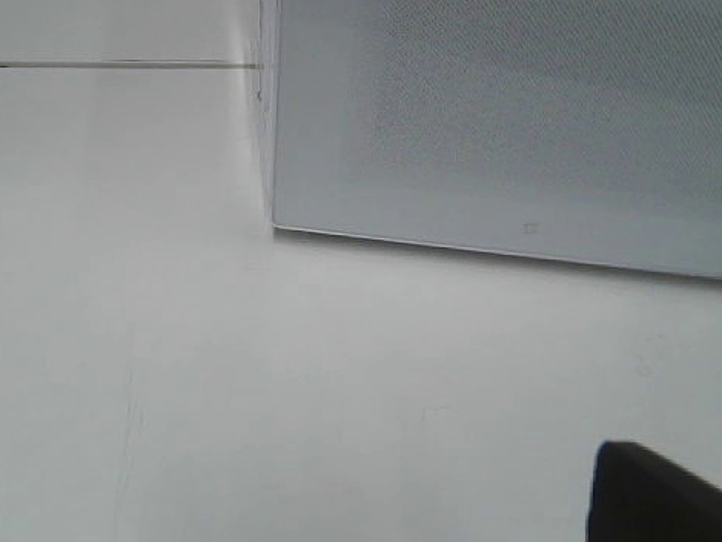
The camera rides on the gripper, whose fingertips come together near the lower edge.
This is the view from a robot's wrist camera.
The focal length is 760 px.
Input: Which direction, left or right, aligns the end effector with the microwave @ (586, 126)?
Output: right
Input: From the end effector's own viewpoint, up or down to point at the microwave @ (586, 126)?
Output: up
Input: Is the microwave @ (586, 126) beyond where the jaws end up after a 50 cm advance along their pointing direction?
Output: no
